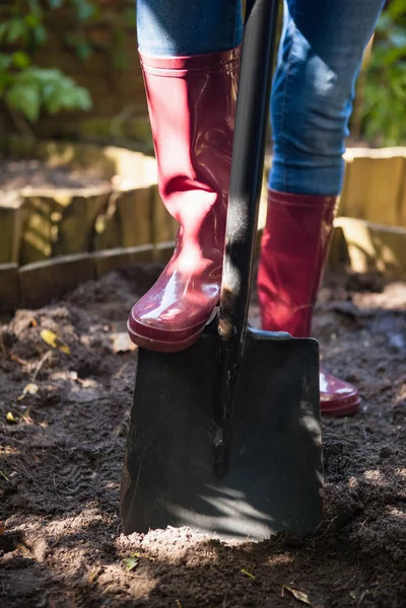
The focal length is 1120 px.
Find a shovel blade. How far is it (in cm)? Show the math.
Location: (257, 441)
Endpoints: (123, 516), (318, 374)
Apparent size = √((318 - 123)² + (516 - 374)²) = 241 px
Physical size ≈ 28.9 cm
Distance = focal length × physical size / apparent size = 1120 × 28.9 / 241 = 134.3 cm
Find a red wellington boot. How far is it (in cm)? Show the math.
Location: (189, 192)
Endpoints: (177, 350), (198, 55)
Apparent size = √((198 - 177)² + (350 - 55)²) = 296 px
Physical size ≈ 36.2 cm
Distance = focal length × physical size / apparent size = 1120 × 36.2 / 296 = 137.0 cm
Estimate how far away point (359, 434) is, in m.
1.527
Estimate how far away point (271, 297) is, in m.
1.628
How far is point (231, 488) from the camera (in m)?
1.344
